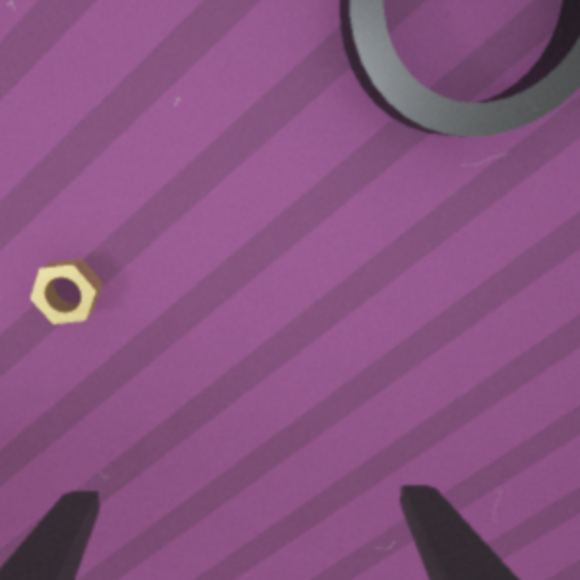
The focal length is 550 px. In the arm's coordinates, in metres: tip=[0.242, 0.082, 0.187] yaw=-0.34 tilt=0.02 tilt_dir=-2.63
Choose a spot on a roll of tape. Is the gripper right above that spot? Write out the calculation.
Roll of tape: at (546, 80)
Going straight down, the gripper lands at: (251, 278)
Gap right in the image ~ 0.111 m
Gap up in the image ~ 0.083 m
Image right, in the arm's axes = (cos(yaw), sin(yaw)) = (cos(-0.34), sin(-0.34)) = (0.943, -0.333)
Image up, in the arm's axes = (-sin(yaw), cos(yaw)) = (0.333, 0.943)
Move = gap right * image right + gap up * image up = 0.111 * (0.943, -0.333) + 0.083 * (0.333, 0.943) = (0.132, 0.041) m
Target = tip + move = (0.242, 0.082) + (0.132, 0.041) = (0.374, 0.123) m
Length of the move = sqrt(0.132**2 + 0.041**2) = 0.138 m
Lined up (within 0.02 m)? 0.138 >= 0.02, so no
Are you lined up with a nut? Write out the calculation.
Nut: at (55, 301)
Going straight down, the gripper lands at: (251, 278)
Gap right in the image ~ -0.091 m
Gap up in the image ~ -0.008 m
Image right, in the arm's axes = (cos(yaw), sin(yaw)) = (cos(-0.34), sin(-0.34)) = (0.943, -0.333)
Image up, in the arm's axes = (-sin(yaw), cos(yaw)) = (0.333, 0.943)
Move = gap right * image right + gap up * image up = -0.091 * (0.943, -0.333) + (-0.008) * (0.333, 0.943) = (-0.088, 0.023) m
Target = tip + move = (0.242, 0.082) + (-0.088, 0.023) = (0.154, 0.105) m
Length of the move = sqrt((-0.088)**2 + 0.023**2) = 0.091 m
Lined up (within 0.02 m)? 0.091 >= 0.02, so no
